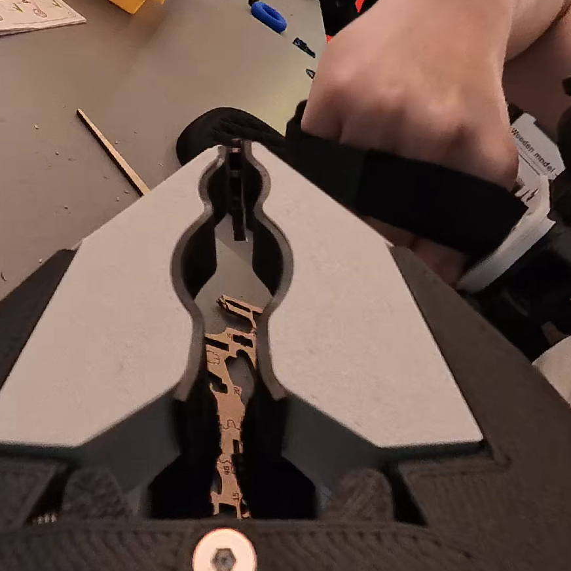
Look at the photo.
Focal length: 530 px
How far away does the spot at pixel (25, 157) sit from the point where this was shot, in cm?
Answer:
26.6
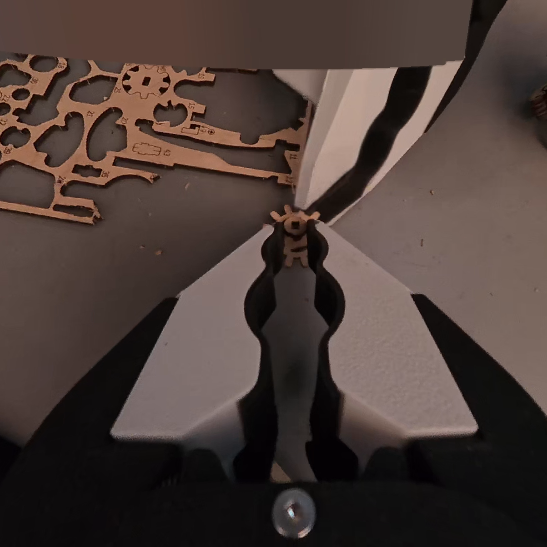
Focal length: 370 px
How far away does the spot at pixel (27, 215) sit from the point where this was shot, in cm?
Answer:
16.7
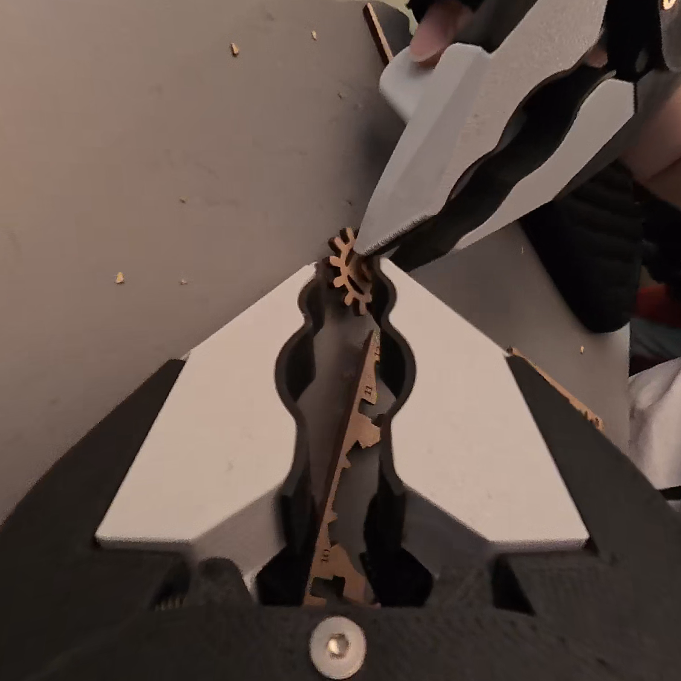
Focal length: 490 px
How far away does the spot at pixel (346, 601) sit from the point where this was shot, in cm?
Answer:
14.7
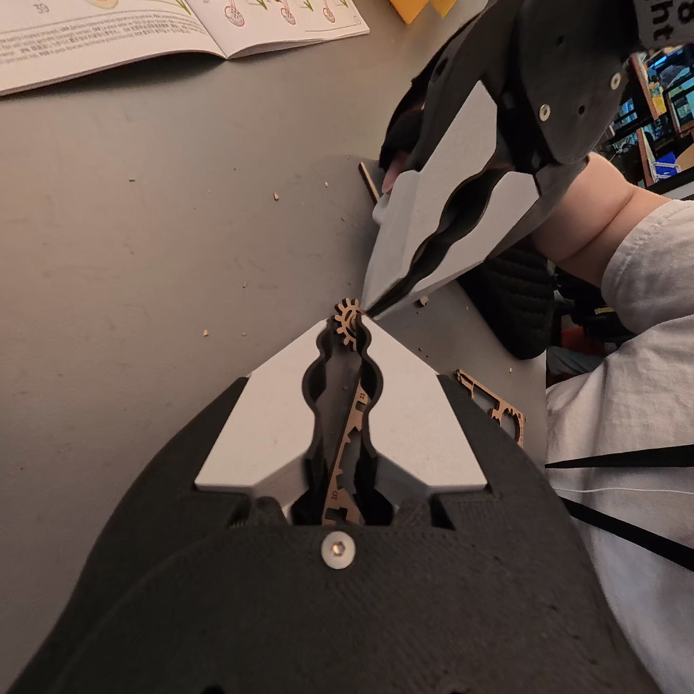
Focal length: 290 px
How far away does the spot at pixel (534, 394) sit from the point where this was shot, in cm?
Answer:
28.6
